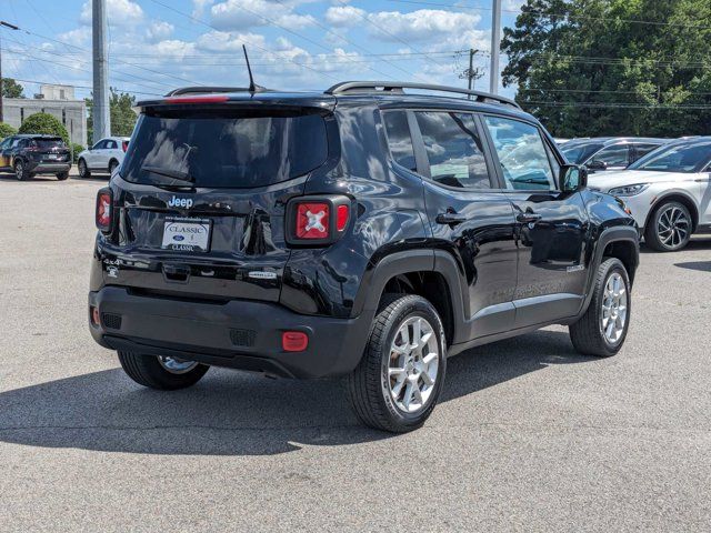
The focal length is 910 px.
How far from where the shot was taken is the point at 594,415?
17.8 feet

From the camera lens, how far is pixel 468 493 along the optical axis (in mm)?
4164

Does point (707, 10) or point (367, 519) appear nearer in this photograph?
point (367, 519)

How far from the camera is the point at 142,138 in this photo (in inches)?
205

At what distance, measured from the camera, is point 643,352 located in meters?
7.20

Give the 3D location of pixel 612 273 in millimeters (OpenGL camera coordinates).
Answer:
(1986, -56, -7031)

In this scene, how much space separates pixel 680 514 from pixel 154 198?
9.99 feet

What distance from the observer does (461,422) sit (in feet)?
17.3

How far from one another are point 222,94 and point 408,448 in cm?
216

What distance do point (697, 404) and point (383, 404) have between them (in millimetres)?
2185

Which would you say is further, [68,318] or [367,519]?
[68,318]

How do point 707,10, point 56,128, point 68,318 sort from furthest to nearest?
point 707,10
point 56,128
point 68,318

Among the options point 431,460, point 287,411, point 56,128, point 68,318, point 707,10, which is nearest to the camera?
point 431,460

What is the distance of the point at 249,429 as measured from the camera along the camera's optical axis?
201 inches

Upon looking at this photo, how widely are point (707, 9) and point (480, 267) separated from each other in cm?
6184

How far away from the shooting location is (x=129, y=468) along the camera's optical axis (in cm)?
447

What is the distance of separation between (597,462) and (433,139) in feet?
6.67

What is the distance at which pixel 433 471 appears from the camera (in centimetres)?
445

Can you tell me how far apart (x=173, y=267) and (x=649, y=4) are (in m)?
60.5

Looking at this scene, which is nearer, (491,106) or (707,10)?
(491,106)

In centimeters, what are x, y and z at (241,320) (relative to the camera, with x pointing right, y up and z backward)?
(-57, -27, -454)

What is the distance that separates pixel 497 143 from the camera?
586 cm

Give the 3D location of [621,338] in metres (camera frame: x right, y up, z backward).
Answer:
(2.08, -0.56, -7.13)
